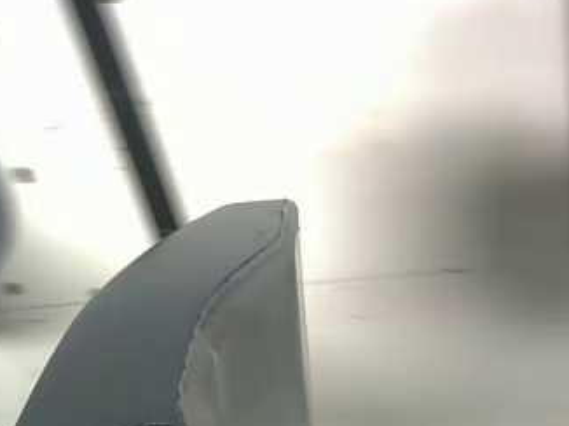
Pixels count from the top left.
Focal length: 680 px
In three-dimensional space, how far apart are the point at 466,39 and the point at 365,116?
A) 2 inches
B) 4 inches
A)

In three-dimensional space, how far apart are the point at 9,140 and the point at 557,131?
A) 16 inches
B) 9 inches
B)

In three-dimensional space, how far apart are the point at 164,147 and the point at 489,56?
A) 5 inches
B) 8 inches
A)

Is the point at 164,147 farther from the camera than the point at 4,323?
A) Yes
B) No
B)

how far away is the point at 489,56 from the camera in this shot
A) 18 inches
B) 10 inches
B)

